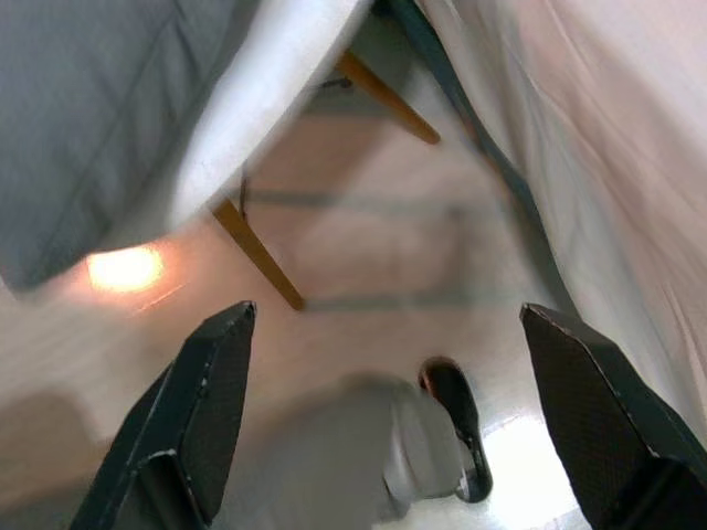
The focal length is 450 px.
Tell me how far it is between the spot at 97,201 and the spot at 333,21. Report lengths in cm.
The direct distance between the spot at 97,201 and the spot at 333,21 works out to 23.9 cm.

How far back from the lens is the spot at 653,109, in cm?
The estimated depth of the spot at 653,109 from the camera is 24.8 cm.

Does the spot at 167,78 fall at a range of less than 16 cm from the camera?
no

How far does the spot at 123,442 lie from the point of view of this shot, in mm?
The spot at 123,442 has a depth from the camera of 67 mm.

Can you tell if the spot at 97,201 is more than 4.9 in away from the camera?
yes

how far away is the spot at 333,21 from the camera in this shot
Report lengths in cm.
Measured from the camera, the spot at 333,21 is 37.2 cm away.

